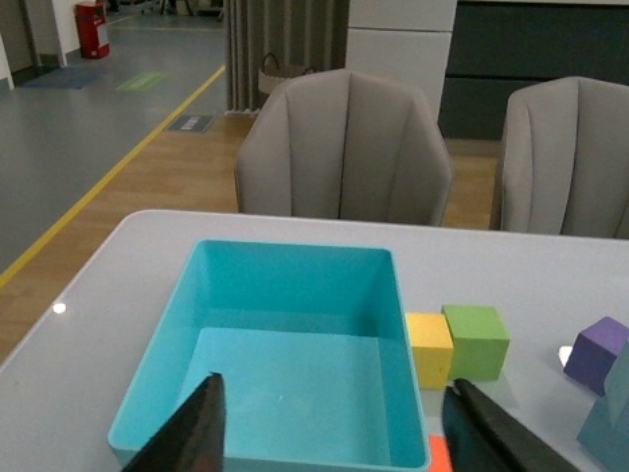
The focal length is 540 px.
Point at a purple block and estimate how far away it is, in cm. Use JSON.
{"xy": [598, 344], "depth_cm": 56.2}
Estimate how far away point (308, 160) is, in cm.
101.2
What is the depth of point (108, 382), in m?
0.60
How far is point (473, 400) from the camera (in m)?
0.09
